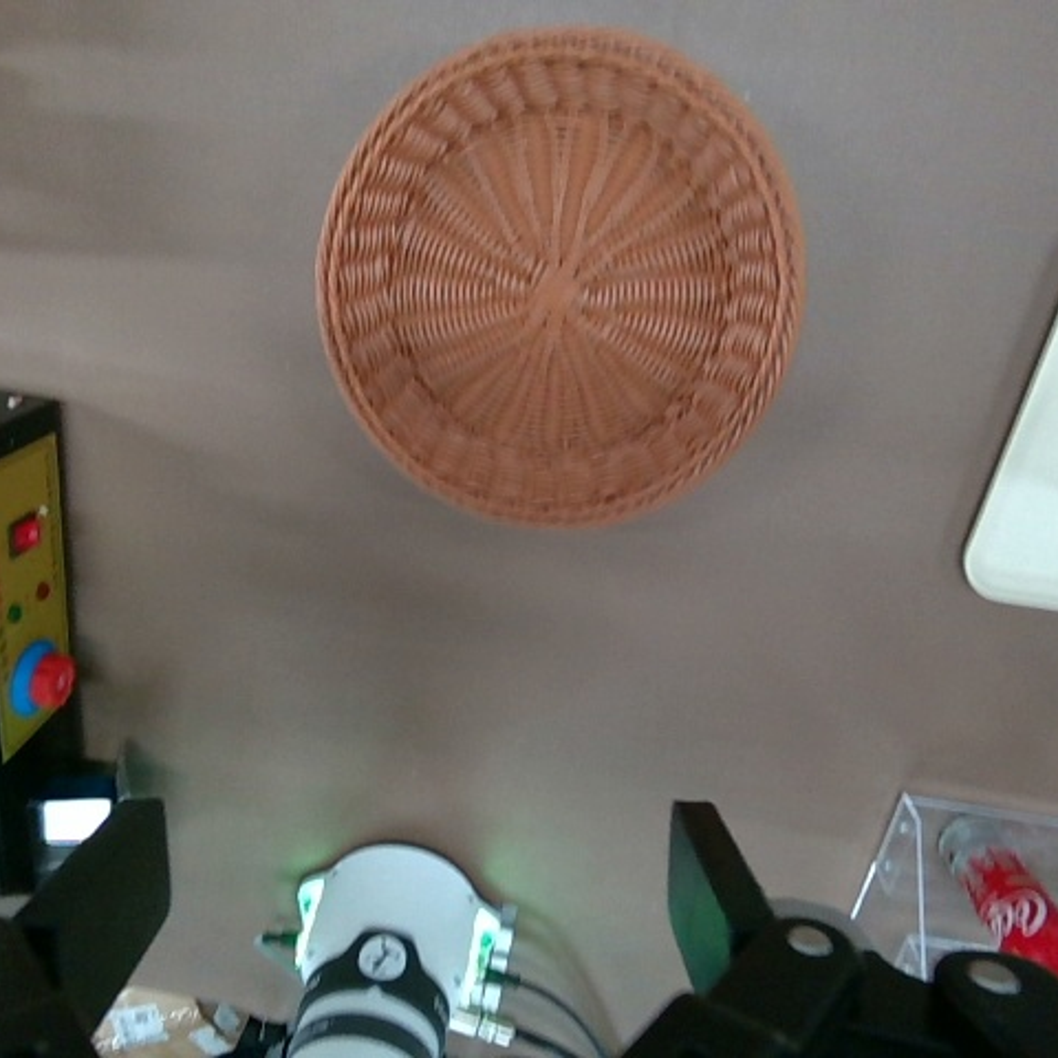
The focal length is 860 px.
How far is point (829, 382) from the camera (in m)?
0.575
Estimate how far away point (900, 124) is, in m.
0.512
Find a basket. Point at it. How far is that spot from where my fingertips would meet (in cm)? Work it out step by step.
Where the fingertips would meet: pixel (425, 814), depth ≈ 16.3 cm
Basket: pixel (560, 274), depth ≈ 55.5 cm
Ahead = object depth - fingertip depth = 55.5 - 16.3 = 39.2 cm
Right of the fingertips ≈ 5.9 cm
Down from the fingertips ≈ -22.5 cm
Straight-line distance = √(ahead² + right² + down²) = √(39.2² + 5.9² + (-22.5)²) = 45.6 cm
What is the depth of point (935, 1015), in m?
0.096
